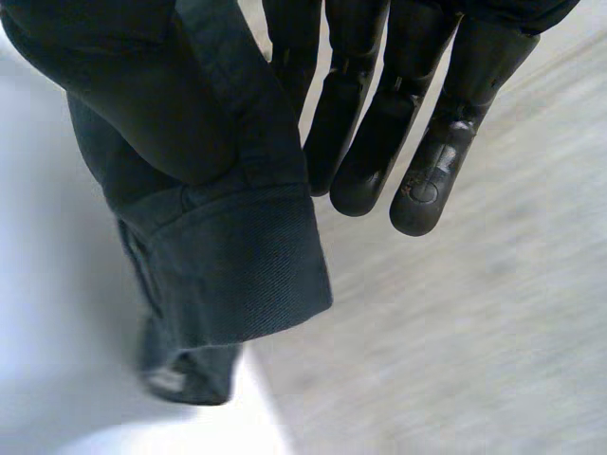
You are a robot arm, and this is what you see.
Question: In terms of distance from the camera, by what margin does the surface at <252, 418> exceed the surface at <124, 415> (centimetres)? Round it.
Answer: The surface at <252, 418> is 19 cm farther back.

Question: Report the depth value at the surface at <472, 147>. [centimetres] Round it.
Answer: The depth is 55 cm.

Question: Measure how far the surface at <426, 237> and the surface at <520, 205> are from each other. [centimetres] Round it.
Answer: About 13 cm apart.

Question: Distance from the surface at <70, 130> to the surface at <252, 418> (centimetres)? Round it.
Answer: Approximately 49 cm.

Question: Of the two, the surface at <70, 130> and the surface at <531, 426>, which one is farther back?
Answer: That would be the surface at <70, 130>.

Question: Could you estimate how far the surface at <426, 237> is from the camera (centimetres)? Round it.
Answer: It's roughly 54 cm from the lens.

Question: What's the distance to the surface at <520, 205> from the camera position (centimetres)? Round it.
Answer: Close to 51 cm.

